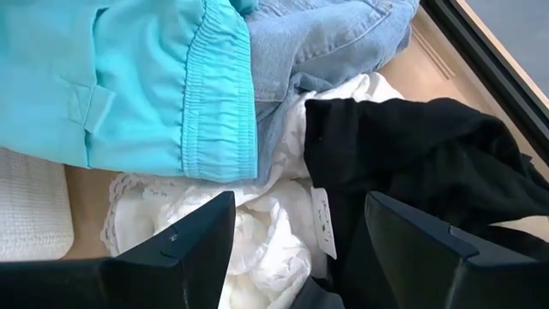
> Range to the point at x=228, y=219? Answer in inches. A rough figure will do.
about 4 inches
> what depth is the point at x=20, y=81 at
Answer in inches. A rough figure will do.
about 7 inches
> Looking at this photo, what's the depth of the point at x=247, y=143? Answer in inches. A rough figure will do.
about 7 inches
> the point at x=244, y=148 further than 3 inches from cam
yep
